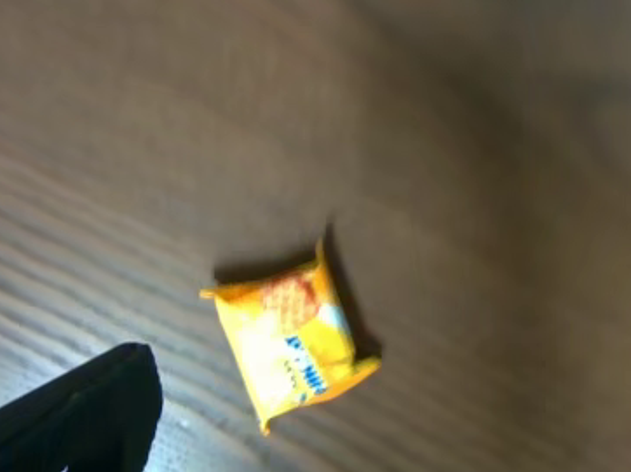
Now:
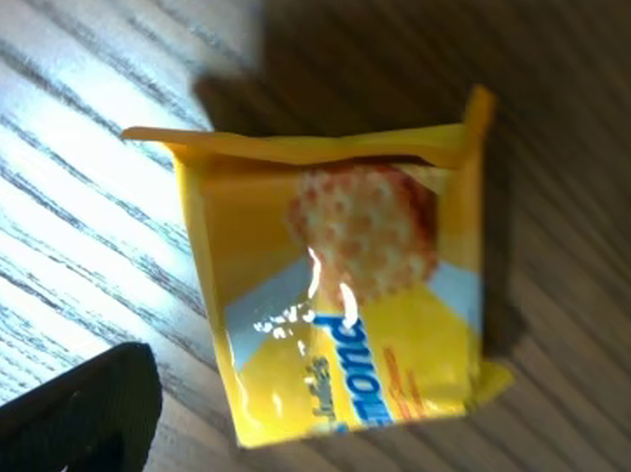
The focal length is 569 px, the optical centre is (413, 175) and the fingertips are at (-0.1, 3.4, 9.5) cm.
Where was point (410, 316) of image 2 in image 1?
[315, 330]
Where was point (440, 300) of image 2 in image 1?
[325, 320]
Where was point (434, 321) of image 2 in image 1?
[326, 330]
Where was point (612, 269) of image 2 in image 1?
[410, 304]
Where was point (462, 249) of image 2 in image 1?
[328, 297]
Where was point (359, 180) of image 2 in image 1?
[282, 282]
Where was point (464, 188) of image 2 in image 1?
[320, 273]
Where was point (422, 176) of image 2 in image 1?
[304, 276]
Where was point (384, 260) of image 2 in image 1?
[298, 310]
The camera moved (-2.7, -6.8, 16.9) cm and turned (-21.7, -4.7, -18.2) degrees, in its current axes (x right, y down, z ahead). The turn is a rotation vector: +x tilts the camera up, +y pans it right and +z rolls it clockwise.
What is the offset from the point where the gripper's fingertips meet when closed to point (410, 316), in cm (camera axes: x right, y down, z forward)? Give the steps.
In image 1: (315, 330)
Lens distortion: small
With the camera's turn undone = (315, 330) rotated by (21.7, 4.7, 18.2) degrees = (355, 84)
Disparity in y = 84 − 316 = -232 px
Pixels from centre = 84 − 175 = -91 px
Depth = (focal length × move down − pixels from centre × move ahead) ÷ disparity = (569 × (-6.8) − (-91) × 16.9) ÷ (-232) = (-3869.2 − (-1537.9)) ÷ (-232) = -2331.3 ÷ (-232) = 10.0 cm
Right of the camera = (x − centre x) × depth ÷ focal length = (410 − 413) × 10.0 ÷ 569 = -0.1 cm
Down from the camera = (y − centre y) × depth ÷ focal length = (316 − 175) × 10.0 ÷ 569 = 2.5 cm
Offset = (right, down, depth) − fingertips = (-0.1, 2.5, 10.0) − (-0.1, 3.4, 9.5) = (0.0, -0.9, 0.5) cm
Between the fingers? maybe
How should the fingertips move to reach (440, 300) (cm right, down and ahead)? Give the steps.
In image 1: (325, 320)
Lens distortion: small
With the camera's turn undone = (325, 320) rotated by (21.7, 4.7, 18.2) degrees = (367, 78)
Disparity in y = 78 − 300 = -222 px
Pixels from centre = 78 − 175 = -97 px
Depth = (focal length × move down − pixels from centre × move ahead) ÷ disparity = (569 × (-6.8) − (-97) × 16.9) ÷ (-222) = (-3869.2 − (-1639.3)) ÷ (-222) = -2229.9 ÷ (-222) = 10.0 cm
Right of the camera = (x − centre x) × depth ÷ focal length = (440 − 413) × 10.0 ÷ 569 = 0.5 cm
Down from the camera = (y − centre y) × depth ÷ focal length = (300 − 175) × 10.0 ÷ 569 = 2.2 cm
Offset = (right, down, depth) − fingertips = (0.5, 2.2, 10.0) − (-0.1, 3.4, 9.5) = (0.6, -1.2, 0.5) cm
Between the fingers? maybe
